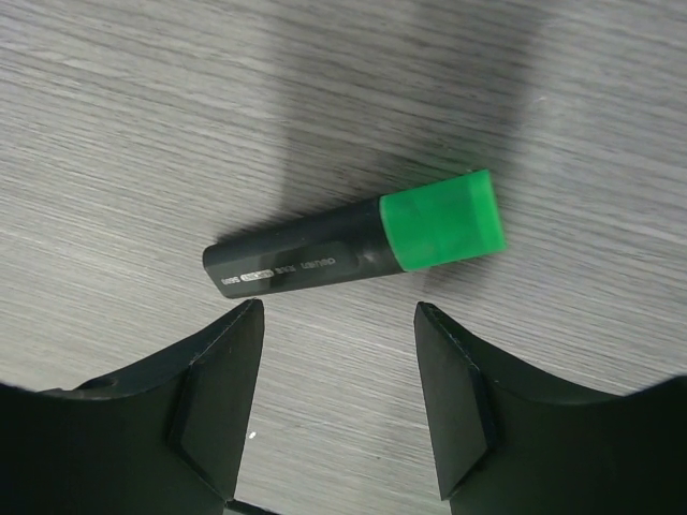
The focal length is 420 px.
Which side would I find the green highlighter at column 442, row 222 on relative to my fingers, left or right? Right
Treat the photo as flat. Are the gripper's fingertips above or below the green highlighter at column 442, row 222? Below
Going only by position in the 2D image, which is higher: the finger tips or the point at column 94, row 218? The point at column 94, row 218
